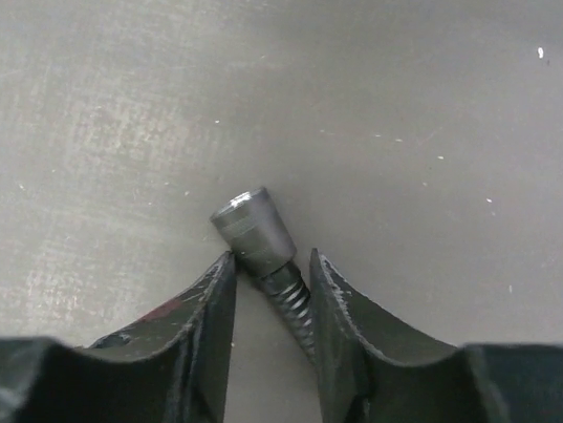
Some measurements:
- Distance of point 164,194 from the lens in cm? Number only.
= 14.8
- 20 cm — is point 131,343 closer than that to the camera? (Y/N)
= Y
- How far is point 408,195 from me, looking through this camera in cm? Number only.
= 16.1
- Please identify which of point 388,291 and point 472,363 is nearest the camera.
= point 472,363
